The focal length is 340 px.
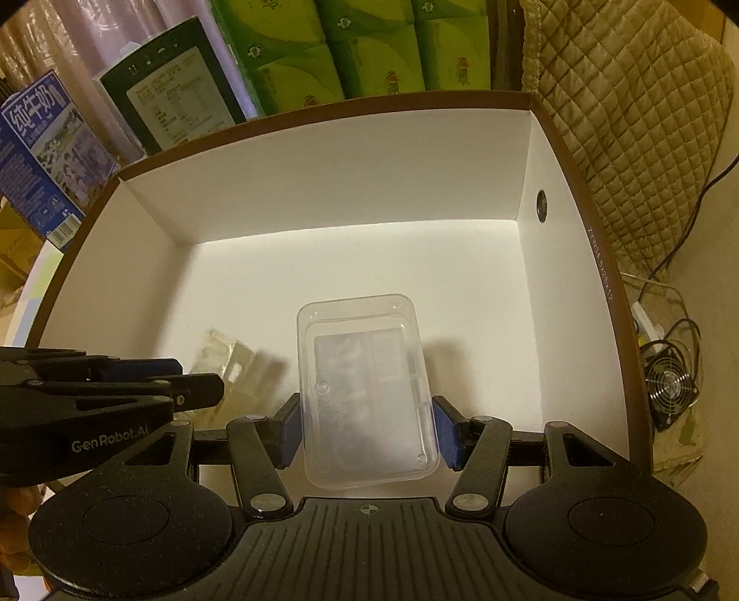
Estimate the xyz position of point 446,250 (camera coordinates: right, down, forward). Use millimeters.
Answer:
(60, -54, 258)

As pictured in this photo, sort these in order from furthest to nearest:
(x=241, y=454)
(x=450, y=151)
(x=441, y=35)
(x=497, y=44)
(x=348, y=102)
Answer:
(x=497, y=44) > (x=441, y=35) > (x=450, y=151) > (x=348, y=102) > (x=241, y=454)

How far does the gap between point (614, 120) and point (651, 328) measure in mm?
341

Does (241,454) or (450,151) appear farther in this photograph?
(450,151)

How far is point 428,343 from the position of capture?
0.23 m

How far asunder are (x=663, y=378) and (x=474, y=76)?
1.782ft

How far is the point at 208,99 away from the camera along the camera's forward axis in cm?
30.9

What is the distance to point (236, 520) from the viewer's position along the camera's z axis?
53mm

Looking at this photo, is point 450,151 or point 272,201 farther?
point 272,201

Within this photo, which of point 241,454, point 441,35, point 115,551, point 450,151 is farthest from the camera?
point 441,35

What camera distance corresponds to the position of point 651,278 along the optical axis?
52.7 cm

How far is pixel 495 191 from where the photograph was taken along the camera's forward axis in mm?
233

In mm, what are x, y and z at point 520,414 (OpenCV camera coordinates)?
(93, 58, 193)

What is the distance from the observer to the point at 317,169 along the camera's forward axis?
9.14 inches

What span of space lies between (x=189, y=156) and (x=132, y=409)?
0.21 meters

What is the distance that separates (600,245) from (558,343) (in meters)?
0.07

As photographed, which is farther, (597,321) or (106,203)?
(106,203)

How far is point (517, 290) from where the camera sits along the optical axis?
23.2 centimetres

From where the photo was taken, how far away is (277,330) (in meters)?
0.26

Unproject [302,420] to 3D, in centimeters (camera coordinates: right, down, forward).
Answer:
(-2.6, 3.8, 12.7)

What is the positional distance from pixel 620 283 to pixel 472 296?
0.449 ft

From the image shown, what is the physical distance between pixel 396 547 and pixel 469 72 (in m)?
0.39

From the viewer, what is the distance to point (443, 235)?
0.27m
